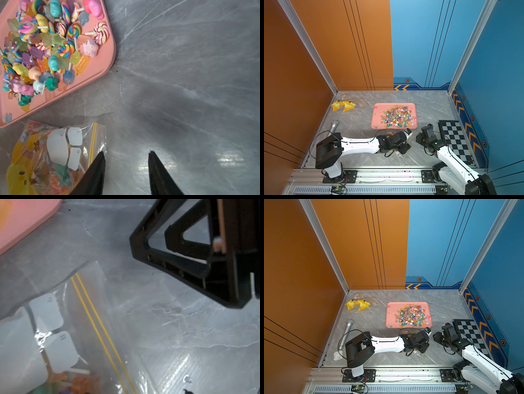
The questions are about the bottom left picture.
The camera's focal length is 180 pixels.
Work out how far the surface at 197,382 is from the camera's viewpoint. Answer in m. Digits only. 0.162
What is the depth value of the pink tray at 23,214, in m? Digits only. 0.169
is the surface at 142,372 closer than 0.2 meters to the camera yes
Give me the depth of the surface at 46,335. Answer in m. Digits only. 0.140
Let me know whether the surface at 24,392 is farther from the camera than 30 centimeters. no
